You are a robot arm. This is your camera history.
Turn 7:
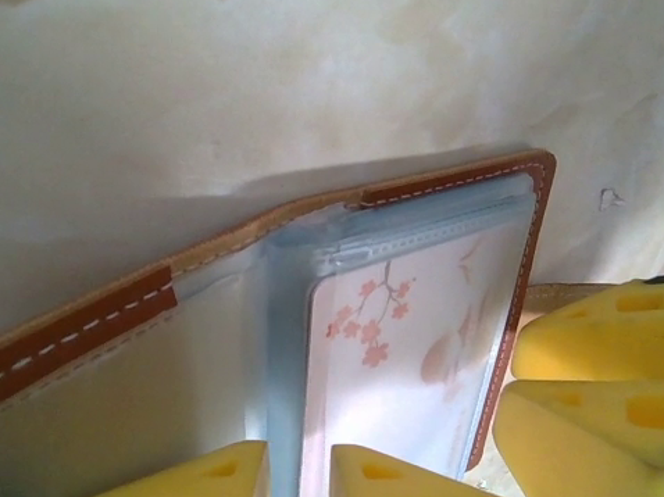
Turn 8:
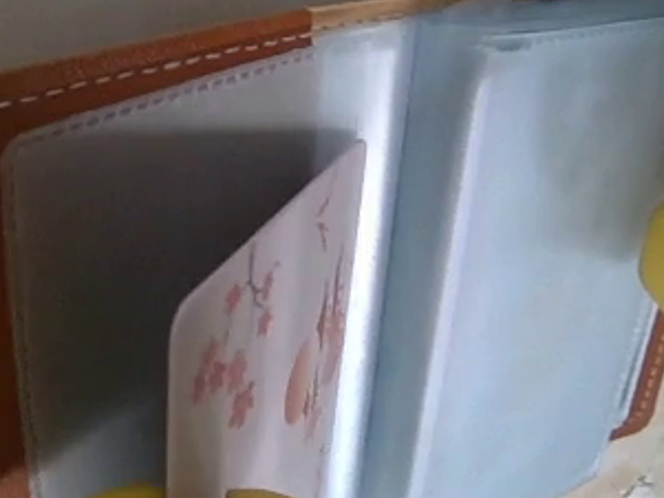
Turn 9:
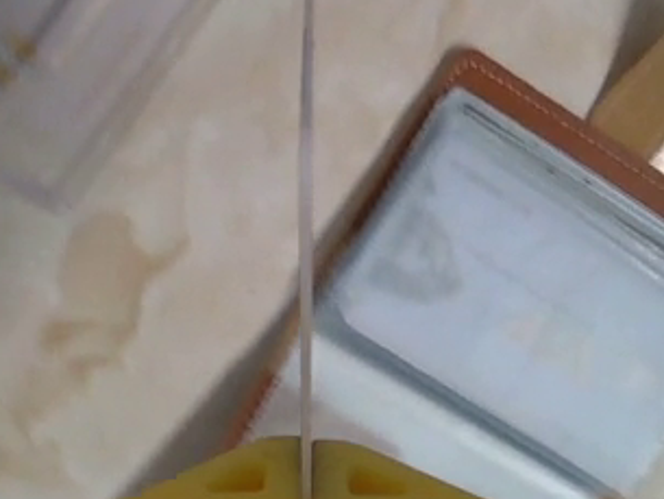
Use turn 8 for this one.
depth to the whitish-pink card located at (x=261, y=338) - 3.9 in
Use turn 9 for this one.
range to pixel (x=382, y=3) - 8.8 in
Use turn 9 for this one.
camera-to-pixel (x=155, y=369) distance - 8.8 in
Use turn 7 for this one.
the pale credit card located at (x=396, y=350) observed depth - 4.2 in
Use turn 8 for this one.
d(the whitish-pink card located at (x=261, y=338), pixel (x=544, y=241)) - 2.3 in
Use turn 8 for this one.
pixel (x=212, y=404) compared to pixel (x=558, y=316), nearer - pixel (x=212, y=404)
